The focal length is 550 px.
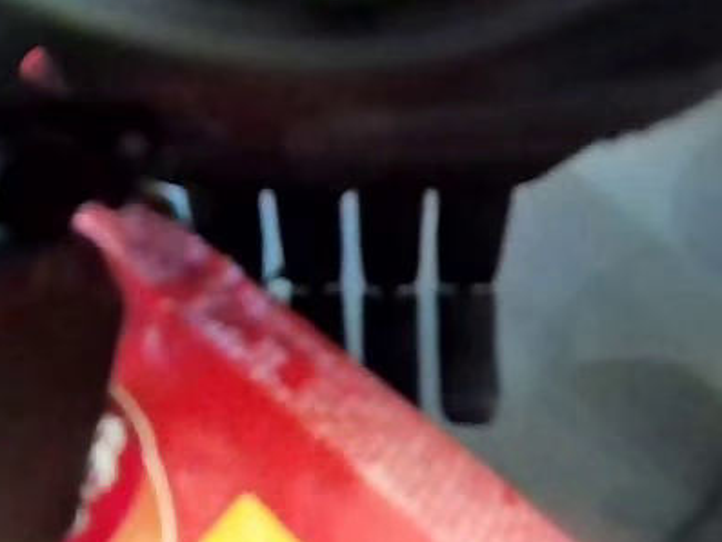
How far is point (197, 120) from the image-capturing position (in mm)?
63

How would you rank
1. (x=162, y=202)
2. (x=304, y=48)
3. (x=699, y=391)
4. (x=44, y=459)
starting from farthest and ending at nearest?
(x=699, y=391)
(x=162, y=202)
(x=44, y=459)
(x=304, y=48)

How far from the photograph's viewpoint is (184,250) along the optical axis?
9.4 centimetres

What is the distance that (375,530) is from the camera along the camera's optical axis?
0.076m

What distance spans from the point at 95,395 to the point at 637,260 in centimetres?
22.0

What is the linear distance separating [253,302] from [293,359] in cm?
1.2

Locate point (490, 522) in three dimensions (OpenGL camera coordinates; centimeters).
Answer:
(1.9, -3.7, -7.9)

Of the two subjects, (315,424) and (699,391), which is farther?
(699,391)

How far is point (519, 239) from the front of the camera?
0.802ft

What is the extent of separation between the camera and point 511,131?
6.2cm

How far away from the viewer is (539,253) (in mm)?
242

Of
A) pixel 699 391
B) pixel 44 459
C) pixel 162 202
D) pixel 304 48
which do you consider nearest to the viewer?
pixel 304 48

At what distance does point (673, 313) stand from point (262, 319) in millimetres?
199

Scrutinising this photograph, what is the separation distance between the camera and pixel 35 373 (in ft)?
0.225

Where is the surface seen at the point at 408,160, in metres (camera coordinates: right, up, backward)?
(0.006, 0.014, -0.072)

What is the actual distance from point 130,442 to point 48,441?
0.013 metres

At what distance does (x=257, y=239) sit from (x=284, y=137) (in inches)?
1.99

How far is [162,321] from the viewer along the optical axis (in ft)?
0.282

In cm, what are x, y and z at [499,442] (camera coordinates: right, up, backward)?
(6.0, -7.5, -23.1)

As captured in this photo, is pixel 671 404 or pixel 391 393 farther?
pixel 671 404

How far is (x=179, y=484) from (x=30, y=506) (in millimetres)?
20

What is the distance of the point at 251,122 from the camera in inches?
2.50

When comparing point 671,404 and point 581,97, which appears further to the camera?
point 671,404
